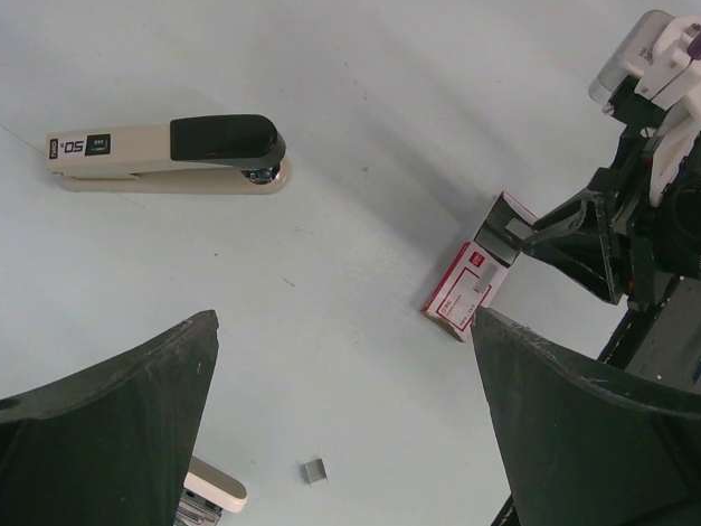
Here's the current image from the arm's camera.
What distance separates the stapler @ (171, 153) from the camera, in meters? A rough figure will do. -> About 0.26 meters from the camera.
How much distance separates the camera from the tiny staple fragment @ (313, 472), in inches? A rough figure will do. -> It's roughly 12 inches from the lens.
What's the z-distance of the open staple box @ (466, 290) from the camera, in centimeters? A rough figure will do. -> 33 centimeters or so.
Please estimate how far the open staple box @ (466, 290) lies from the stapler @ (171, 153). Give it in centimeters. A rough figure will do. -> About 22 centimeters, straight-line.
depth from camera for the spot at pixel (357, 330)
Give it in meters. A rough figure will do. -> The camera is 0.32 meters from the spot at pixel (357, 330).
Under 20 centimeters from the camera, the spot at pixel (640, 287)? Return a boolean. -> false
